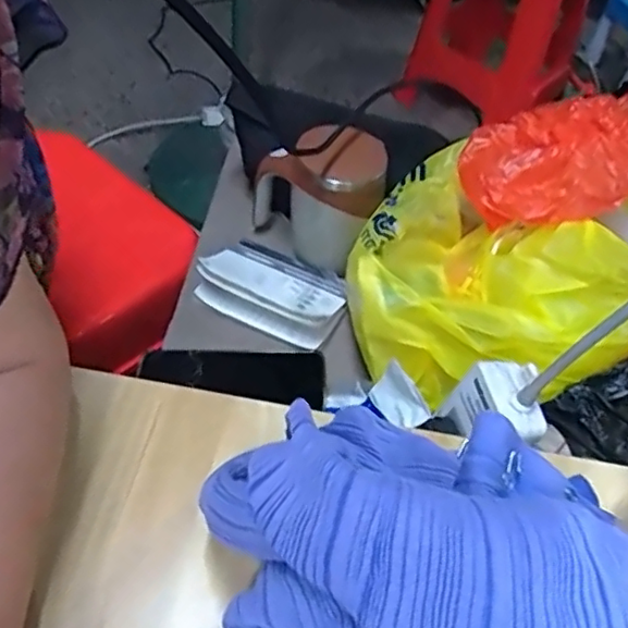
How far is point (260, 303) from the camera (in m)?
0.658
